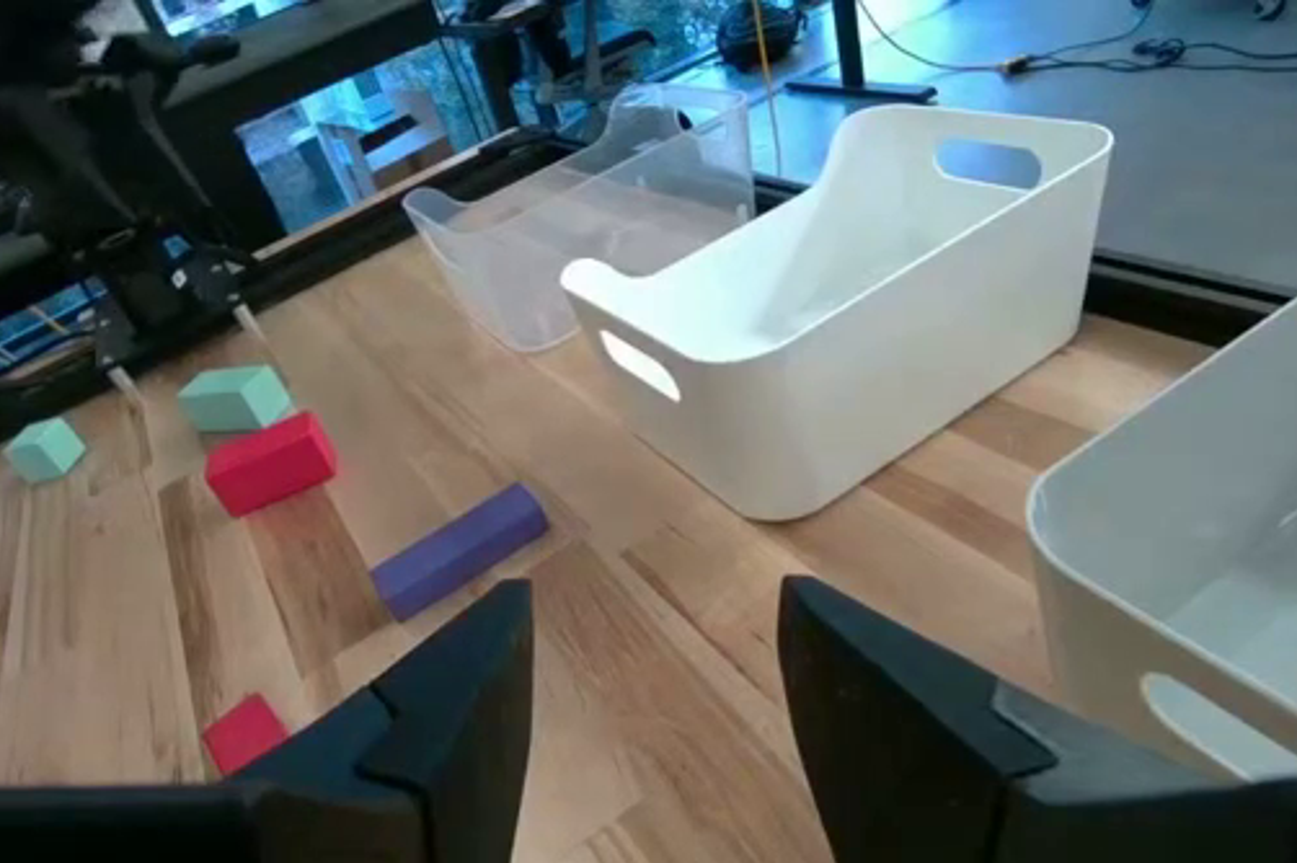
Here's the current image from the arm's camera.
Determine which object is narrower in real life: the red block at [275, 461] or the white bin at [809, 344].
[A] the red block
[B] the white bin
A
Taking the red block at [275, 461] as the fixed target, in which direction, right or left, must the white bin at [809, 344] travel within the frame?
[A] right
[B] left
B
The red block at [275, 461] is the goal; which way does the white bin at [809, 344] move relative to the camera: farther or closer?
[A] farther
[B] closer
A
